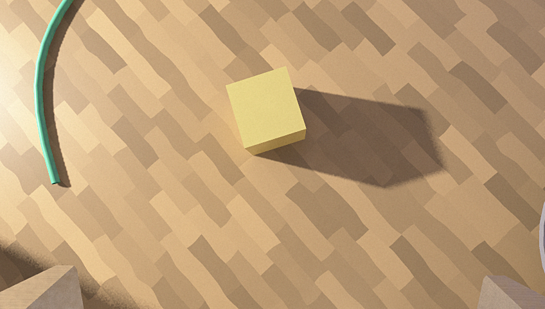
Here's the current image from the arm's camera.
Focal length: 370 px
lateral and vertical TCP move to the spot at pixel (29, 76): left 22.7 cm, up 2.6 cm
fingertip plane to the block: 18.8 cm
fingertip-to-block lateral offset: left 1.0 cm
gripper lateral delta to the spot at pixel (520, 205): right 19.1 cm
approach-axis distance from the gripper tips to the spot at pixel (364, 157): 22.1 cm
jaw tips to the spot at pixel (29, 76) forward along the gripper's pointing direction: 26.1 cm
gripper advance needed to reach the spot at pixel (520, 205): 20.1 cm
